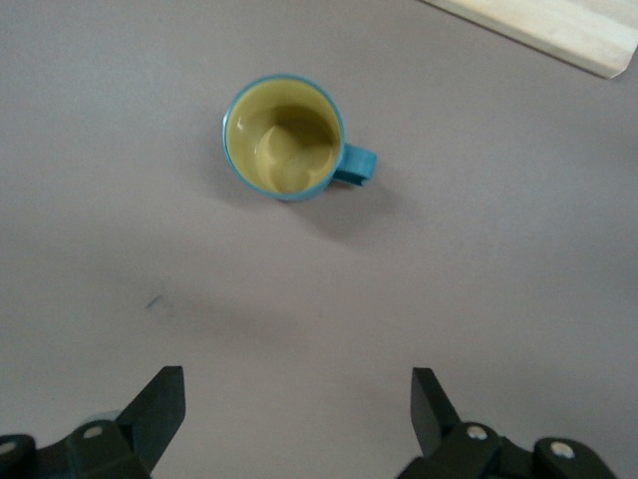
end effector lateral offset to the cup: 2.2 centimetres left
the cup forward separation from the gripper tips along the gripper's pointing direction: 19.7 centimetres
